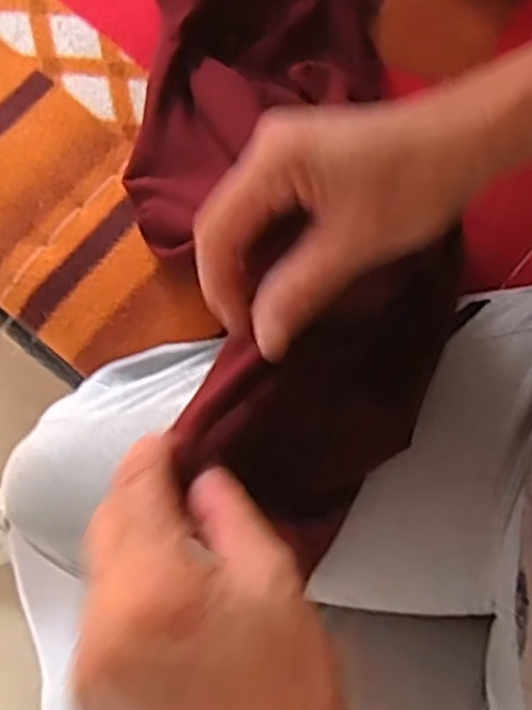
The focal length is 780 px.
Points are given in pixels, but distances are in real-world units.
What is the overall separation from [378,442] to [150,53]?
0.949 feet

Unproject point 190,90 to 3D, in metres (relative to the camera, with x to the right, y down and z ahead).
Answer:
(-0.048, -0.167, 0.462)

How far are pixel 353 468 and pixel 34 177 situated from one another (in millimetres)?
265

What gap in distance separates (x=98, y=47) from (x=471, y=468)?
340mm

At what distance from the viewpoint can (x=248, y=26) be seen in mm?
478

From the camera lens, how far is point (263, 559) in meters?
0.269

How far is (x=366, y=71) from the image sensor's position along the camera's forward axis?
0.502 meters

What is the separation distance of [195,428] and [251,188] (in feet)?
0.299

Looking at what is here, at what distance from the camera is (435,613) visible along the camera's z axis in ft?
1.432

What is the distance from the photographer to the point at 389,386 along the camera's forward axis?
371mm

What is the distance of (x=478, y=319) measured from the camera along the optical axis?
42.5 centimetres

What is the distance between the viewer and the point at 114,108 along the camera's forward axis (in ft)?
1.579

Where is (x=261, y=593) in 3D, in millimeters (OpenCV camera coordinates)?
(-1, 71, 257)

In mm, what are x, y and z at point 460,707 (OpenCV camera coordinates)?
(96, 169, 425)

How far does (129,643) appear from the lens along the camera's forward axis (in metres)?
0.233

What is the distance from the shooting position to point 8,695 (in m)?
0.945
